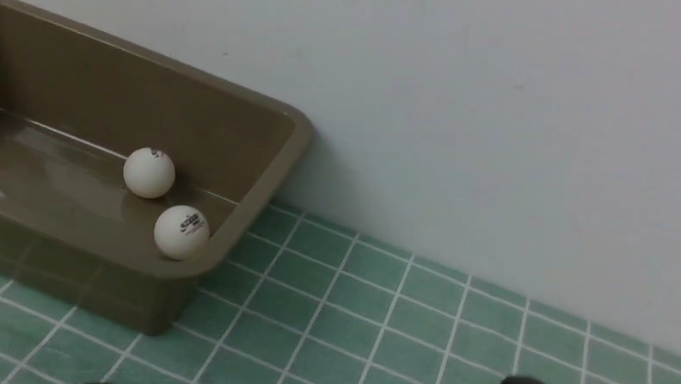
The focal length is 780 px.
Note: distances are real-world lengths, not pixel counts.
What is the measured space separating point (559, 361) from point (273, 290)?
0.215m

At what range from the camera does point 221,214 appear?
2.032 ft

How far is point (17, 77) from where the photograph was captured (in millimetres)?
641

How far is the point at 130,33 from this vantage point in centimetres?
61.8

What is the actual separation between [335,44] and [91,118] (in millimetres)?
220

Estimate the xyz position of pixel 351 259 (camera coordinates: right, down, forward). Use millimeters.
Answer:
(9, 54, 619)

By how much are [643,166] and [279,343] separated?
275 millimetres

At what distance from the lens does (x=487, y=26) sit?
52.7 centimetres

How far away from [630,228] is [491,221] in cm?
9.7

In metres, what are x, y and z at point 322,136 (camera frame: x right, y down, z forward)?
(-0.015, -0.043, 0.613)

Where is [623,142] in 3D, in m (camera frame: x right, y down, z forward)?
(0.190, -0.033, 0.543)

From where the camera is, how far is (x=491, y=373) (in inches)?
21.67

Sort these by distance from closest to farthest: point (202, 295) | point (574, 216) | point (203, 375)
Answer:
1. point (203, 375)
2. point (202, 295)
3. point (574, 216)

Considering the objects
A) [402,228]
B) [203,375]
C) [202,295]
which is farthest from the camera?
[402,228]

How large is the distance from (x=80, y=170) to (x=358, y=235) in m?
0.233

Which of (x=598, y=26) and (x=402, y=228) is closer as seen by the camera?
(x=598, y=26)

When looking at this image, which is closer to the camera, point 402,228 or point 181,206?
point 181,206

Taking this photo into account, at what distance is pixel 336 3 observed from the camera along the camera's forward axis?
0.551 meters

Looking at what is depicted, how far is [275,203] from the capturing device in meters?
0.657

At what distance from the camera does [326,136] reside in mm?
612

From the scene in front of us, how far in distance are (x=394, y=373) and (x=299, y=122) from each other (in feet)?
0.644

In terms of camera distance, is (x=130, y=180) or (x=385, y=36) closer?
(x=385, y=36)

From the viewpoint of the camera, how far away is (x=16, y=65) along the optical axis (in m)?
0.637
